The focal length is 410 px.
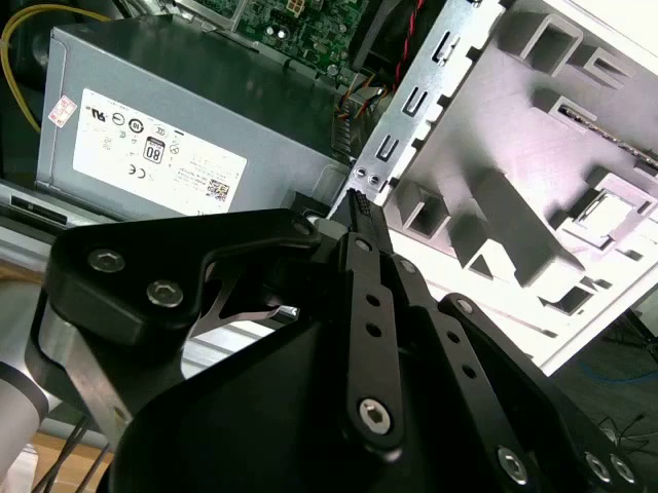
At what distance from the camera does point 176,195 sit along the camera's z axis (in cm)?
20.5

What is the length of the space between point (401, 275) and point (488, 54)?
258 mm

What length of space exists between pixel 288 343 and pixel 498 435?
0.137 feet

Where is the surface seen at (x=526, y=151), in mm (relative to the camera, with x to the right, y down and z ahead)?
(168, -78, 342)

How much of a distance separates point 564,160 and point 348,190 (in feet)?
0.86

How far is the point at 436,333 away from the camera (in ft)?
0.31

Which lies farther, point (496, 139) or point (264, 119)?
point (496, 139)

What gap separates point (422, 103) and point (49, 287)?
0.463ft

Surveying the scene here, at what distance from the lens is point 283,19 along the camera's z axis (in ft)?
0.93

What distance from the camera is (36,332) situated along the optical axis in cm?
8.5

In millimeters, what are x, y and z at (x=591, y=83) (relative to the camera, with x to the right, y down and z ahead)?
(203, -123, 310)

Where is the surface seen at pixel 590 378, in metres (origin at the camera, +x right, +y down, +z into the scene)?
(1.110, 0.572, 1.701)

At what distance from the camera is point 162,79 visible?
0.18 m

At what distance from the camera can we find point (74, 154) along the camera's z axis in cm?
19.5

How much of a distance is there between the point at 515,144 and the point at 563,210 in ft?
0.28

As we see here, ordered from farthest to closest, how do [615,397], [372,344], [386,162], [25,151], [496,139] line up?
[615,397] → [496,139] → [25,151] → [386,162] → [372,344]

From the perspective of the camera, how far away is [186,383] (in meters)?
0.07

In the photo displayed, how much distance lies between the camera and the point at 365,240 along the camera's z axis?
130 mm

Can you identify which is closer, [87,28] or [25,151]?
[87,28]

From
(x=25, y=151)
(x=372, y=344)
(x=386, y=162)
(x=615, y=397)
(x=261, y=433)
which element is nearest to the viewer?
(x=261, y=433)

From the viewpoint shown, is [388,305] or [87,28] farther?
[87,28]

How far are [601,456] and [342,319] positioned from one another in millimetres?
58

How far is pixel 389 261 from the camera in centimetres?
12.9
